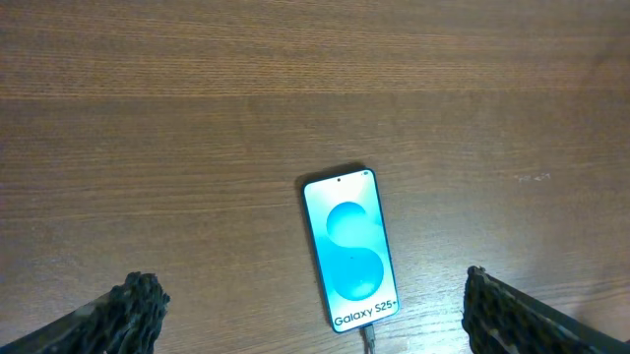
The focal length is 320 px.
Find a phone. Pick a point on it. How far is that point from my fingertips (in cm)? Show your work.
Where the fingertips would meet: at (312, 290), depth ≈ 9.5 cm
Phone: at (342, 201), depth ≈ 31.1 cm
Forward = object depth − fingertip depth = 31.1 − 9.5 = 21.6 cm
Right of the fingertips ≈ 2.7 cm
Down from the fingertips ≈ -1.1 cm
Distance = √(forward² + right² + down²) = √(21.6² + 2.7² + (-1.1)²) = 21.8 cm
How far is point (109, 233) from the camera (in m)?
0.271
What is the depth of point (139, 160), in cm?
27.3
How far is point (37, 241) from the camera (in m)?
0.258
